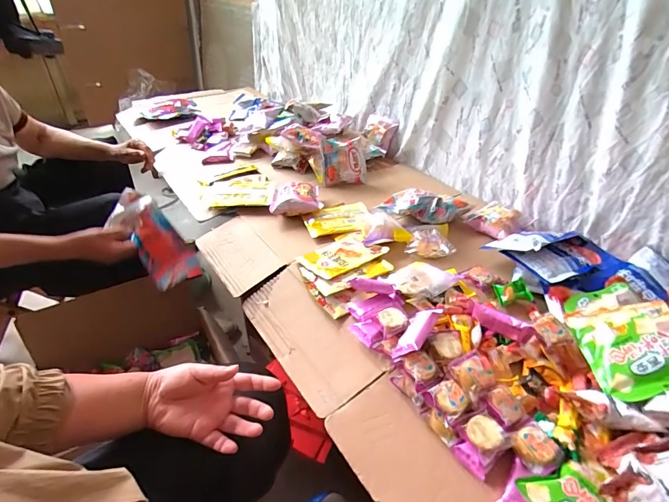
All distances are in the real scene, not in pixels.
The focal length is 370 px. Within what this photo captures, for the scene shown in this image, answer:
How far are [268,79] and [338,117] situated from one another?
75.5cm

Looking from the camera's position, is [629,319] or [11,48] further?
[11,48]

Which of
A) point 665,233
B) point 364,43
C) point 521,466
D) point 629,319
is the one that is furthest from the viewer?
point 364,43

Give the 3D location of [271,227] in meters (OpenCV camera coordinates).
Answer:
(-0.139, -0.052, 0.822)

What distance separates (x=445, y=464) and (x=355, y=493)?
43.0 cm

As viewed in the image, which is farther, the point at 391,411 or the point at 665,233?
the point at 665,233

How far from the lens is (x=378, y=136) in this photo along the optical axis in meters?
1.108

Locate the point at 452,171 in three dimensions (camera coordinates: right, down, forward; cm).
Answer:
(30.7, -20.8, 97.1)

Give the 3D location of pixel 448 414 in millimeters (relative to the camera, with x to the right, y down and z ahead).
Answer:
(143, 204, 466)

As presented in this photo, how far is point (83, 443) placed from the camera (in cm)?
41.9

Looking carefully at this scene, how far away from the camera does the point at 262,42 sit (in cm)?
162.6

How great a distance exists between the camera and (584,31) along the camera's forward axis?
2.133ft

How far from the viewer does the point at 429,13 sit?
0.894m

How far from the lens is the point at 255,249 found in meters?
0.767

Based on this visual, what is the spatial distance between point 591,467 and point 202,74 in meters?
2.438

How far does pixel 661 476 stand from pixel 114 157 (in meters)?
1.271

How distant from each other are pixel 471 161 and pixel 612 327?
511mm

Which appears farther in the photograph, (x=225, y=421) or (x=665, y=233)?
(x=665, y=233)

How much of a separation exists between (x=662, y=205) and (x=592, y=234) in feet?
0.413

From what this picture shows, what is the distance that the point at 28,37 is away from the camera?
698mm

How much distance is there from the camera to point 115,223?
2.566ft

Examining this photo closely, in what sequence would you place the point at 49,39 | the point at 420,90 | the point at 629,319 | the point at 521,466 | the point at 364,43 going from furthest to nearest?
the point at 364,43, the point at 420,90, the point at 49,39, the point at 629,319, the point at 521,466

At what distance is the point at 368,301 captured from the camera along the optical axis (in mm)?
625
